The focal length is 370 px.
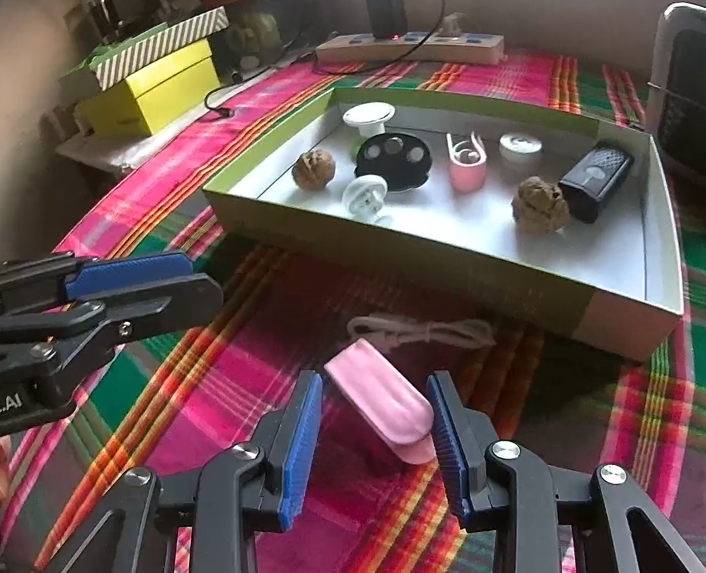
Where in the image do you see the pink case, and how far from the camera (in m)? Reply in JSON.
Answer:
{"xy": [383, 398], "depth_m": 0.114}

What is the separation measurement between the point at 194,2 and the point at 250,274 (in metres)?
0.609

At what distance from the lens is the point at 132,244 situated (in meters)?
0.249

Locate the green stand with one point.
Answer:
(356, 147)

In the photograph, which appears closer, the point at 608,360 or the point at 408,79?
the point at 608,360

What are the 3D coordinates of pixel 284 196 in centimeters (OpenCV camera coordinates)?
(-4.5, -5.9, 23.1)

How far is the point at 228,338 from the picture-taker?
0.170 m

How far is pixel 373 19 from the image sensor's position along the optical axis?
0.394m

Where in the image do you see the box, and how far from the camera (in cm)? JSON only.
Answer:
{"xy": [635, 316], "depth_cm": 10.1}

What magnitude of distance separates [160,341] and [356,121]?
0.581 feet

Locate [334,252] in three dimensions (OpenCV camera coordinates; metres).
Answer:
(-0.009, -0.016, 0.175)

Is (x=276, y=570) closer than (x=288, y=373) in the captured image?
Yes

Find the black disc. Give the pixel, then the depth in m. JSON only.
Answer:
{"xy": [394, 158], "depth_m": 0.205}

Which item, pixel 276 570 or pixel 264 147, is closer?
pixel 276 570

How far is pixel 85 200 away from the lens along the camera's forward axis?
81.6cm

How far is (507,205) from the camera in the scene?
0.188m

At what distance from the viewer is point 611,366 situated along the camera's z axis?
0.392 ft

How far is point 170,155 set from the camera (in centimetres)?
34.4

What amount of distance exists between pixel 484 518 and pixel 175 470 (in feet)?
0.418

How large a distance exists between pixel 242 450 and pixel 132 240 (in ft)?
0.791

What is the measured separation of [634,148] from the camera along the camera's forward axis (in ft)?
0.552
